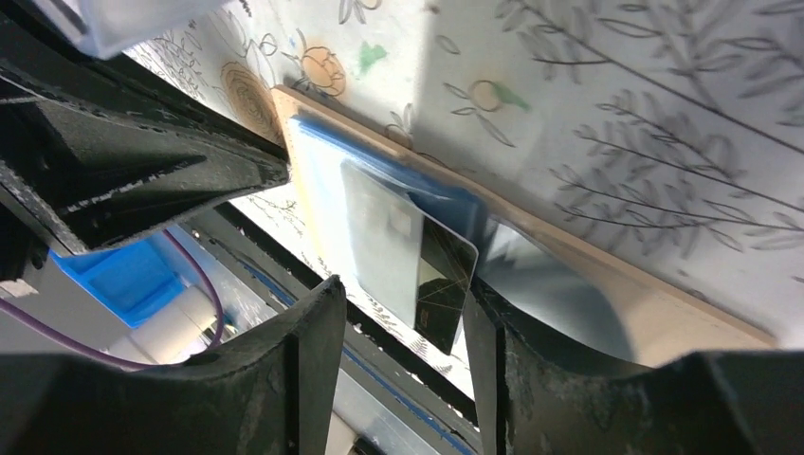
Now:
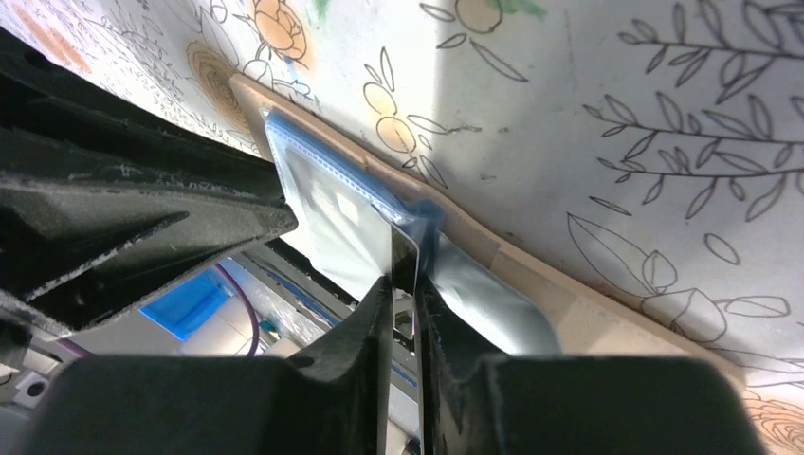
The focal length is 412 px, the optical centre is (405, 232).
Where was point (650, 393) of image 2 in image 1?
on the gripper
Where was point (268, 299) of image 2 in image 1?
[235, 291]
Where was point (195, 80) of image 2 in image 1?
[223, 90]
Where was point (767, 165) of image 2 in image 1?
[654, 221]
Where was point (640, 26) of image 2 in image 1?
[586, 128]
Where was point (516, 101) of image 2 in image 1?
[503, 158]
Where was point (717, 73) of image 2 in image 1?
[628, 163]
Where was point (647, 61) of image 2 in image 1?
[589, 149]
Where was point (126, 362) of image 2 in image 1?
on the gripper
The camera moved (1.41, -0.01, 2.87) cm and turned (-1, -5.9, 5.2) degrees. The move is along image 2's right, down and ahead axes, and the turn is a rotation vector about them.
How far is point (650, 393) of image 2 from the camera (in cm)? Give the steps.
Same point in image 1: it moves with the camera, so can't triangulate
Depth by eye ≈ 3.2 cm
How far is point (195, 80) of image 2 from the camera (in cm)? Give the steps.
Same point in image 1: (223, 90)
Lens distortion: small
Corrected for the turn = (223, 90) rotated by (1, 5.9, -5.2) degrees = (259, 102)
Disparity in x = 259 - 195 = 64 px
Pixels from centre = 259 - 405 = -146 px
Depth = (focal length × move right - pixels from centre × move ahead) / disparity = (412 × 1.41 - (-146) × 2.87) / 64 = (580.92 - (-419.02)) / 64 = 999.94 / 64 = 15.6 cm
